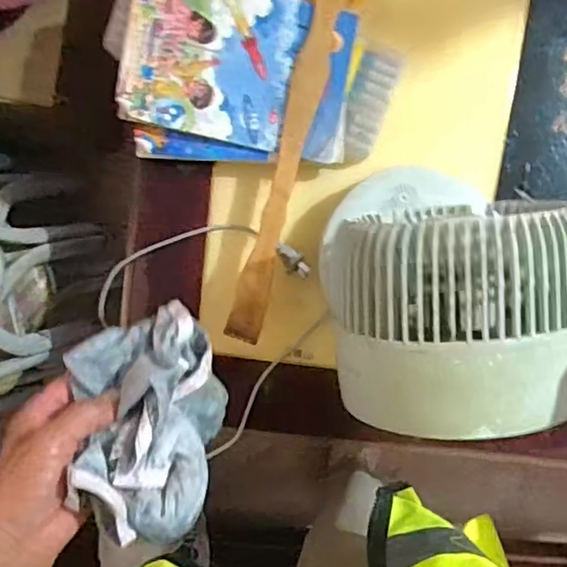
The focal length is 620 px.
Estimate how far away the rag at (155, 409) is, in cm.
40.9
